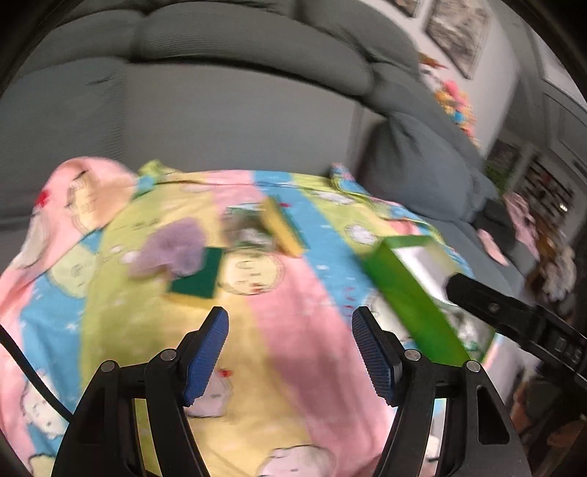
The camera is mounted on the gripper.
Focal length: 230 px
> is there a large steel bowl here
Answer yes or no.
no
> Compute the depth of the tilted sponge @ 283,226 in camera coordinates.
329 mm
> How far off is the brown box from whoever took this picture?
This photo doesn't show any brown box.
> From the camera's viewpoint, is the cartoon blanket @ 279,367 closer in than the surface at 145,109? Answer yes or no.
yes
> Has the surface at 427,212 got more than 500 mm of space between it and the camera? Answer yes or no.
yes
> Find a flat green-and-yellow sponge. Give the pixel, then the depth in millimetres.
194,281, 260 mm
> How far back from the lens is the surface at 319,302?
318 mm
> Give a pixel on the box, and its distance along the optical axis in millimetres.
411,294, 307 mm
